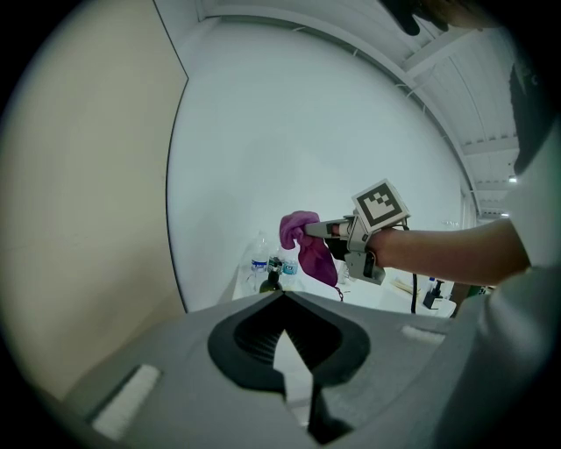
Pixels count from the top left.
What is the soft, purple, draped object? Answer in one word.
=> Cloth
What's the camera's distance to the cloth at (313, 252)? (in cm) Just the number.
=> 28.2
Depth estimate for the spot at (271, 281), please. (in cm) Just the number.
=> 31.1
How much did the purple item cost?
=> The photo can't show what it cost, so I can't tell.
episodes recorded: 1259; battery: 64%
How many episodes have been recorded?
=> 1259 episodes have been recorded.
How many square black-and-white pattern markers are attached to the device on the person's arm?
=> There is one marker visible.
